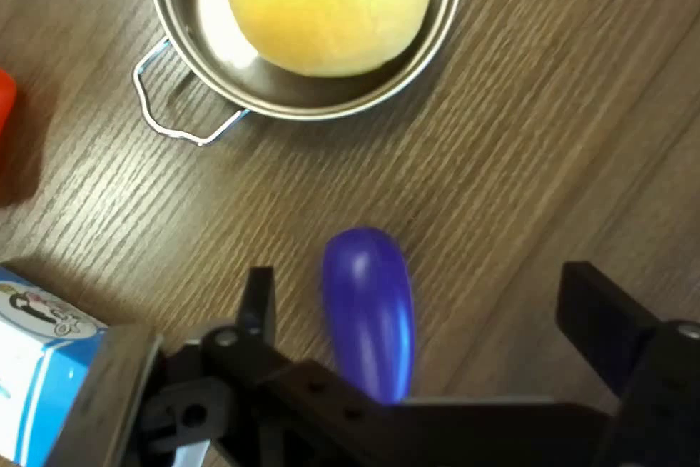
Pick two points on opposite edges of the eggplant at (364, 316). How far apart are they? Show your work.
Physical size ≈ 3.4 cm
Opposite edges: (324, 321), (413, 311)
Apparent size = √((413 - 324)² + (321 - 311)²) = 90 px
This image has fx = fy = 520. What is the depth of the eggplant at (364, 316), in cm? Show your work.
Distance = focal length · physical size / apparent size = 520 · 3.4 / 90 = 19.6 cm
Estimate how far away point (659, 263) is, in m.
0.210
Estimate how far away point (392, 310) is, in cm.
19.0
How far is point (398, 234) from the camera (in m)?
0.208
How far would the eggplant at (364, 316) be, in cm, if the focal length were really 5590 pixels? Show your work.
Distance = focal length · physical size / apparent size = 5590 · 3.4 / 90 = 211.2 cm
